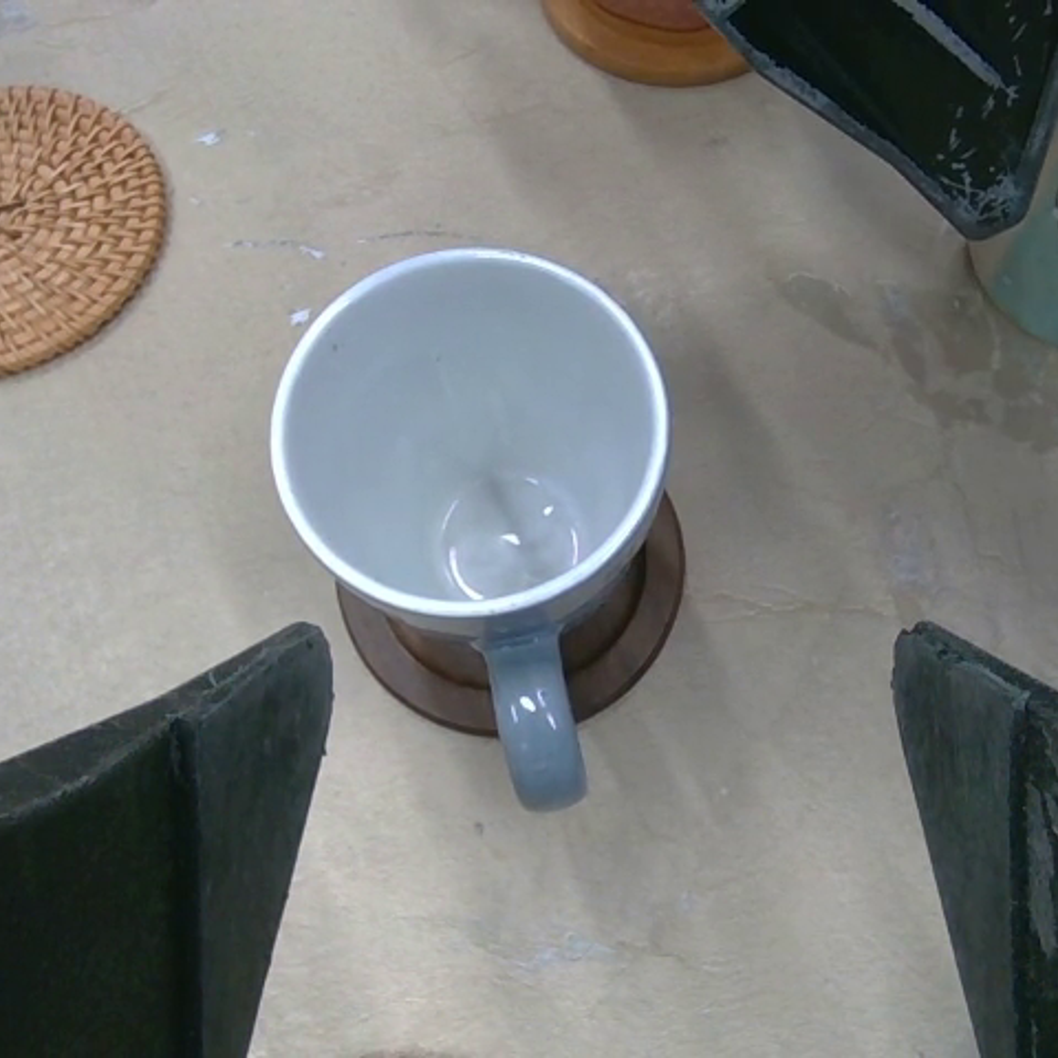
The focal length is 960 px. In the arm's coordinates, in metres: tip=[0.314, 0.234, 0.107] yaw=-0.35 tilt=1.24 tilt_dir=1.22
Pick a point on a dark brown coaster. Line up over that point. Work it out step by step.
Dark brown coaster: pixel (640, 642)
Going straight down, the gripper lands at: (616, 736)
Gap right in the picture ≈ 0.006 m
Gap up in the picture ≈ 0.022 m
Picture right, in the arm's axes = (cos(yaw), sin(yaw)) = (cos(-0.35), sin(-0.35)) = (0.939, -0.343)
Picture up, in the arm's axes = (-sin(yaw), cos(yaw)) = (0.343, 0.939)
Move = gap right * picture right + gap up * picture up = 0.006 * (0.939, -0.343) + 0.022 * (0.343, 0.939) = (0.013, 0.019) m
Target = tip + move = (0.314, 0.234) + (0.013, 0.019) = (0.327, 0.253) m
Distance to move = sqrt(0.013^2 + 0.019^2) = 0.023 m
Lined up before moving (within 0.02 m)? 0.023 >= 0.02, so no
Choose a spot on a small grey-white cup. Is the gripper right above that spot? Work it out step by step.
Small grey-white cup: pixel (468, 428)
Going straight down, the gripper lands at: (616, 736)
Gap right in the picture ≈ -0.034 m
Gap up in the picture ≈ 0.064 m
Picture right, in the arm's axes = (cos(yaw), sin(yaw)) = (cos(-0.35), sin(-0.35)) = (0.939, -0.343)
Picture up, in the arm's axes = (-sin(yaw), cos(yaw)) = (0.343, 0.939)
Move = gap right * picture right + gap up * picture up = -0.034 * (0.939, -0.343) + 0.064 * (0.343, 0.939) = (-0.010, 0.072) m
Target = tip + move = (0.314, 0.234) + (-0.010, 0.072) = (0.304, 0.306) m
Distance to move = sqrt((-0.010)^2 + 0.072^2) = 0.073 m
Lined up (within 0.02 m)? 0.073 >= 0.02, so no
